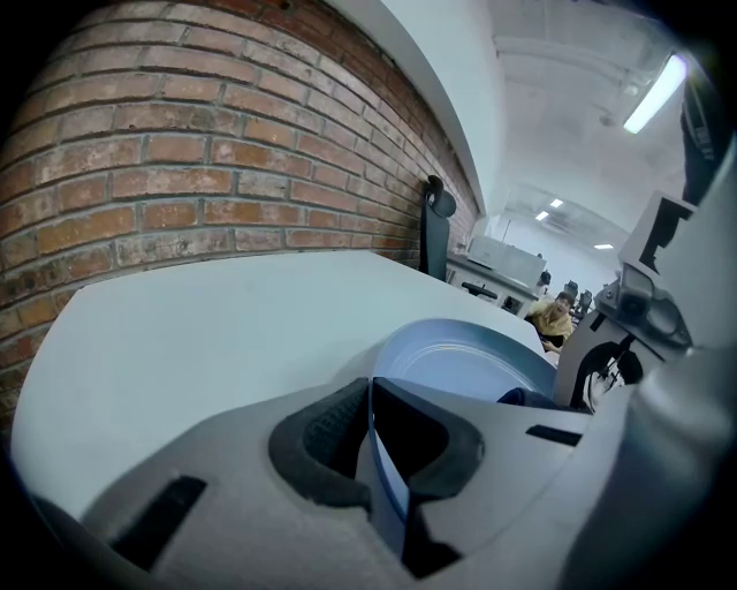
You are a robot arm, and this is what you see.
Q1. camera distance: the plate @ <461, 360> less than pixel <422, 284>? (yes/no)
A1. yes

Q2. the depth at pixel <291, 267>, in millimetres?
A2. Approximately 354 mm.

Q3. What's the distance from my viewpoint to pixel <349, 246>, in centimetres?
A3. Its depth is about 59.8 cm.

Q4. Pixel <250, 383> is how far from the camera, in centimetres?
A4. Close to 12.0 cm.

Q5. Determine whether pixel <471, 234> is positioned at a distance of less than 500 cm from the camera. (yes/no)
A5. yes

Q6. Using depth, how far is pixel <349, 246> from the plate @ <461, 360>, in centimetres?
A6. ~50.9 cm

